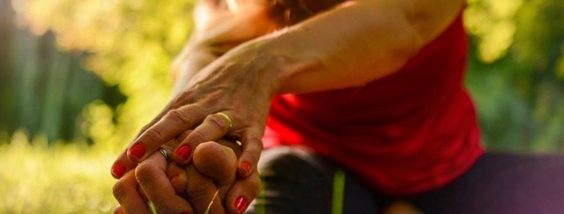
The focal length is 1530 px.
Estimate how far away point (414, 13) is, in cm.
194.1
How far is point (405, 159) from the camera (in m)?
2.253
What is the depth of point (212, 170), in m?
1.599
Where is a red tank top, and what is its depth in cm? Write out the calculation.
Pixel: (392, 121)
Edges: (265, 143), (473, 107)
Apparent span = √((473 - 265)² + (143 - 107)²) = 211 px
Physical span ≈ 31.0 cm
Depth = focal length · physical span / apparent span = 1530 · 31.0 / 211 = 224.8 cm
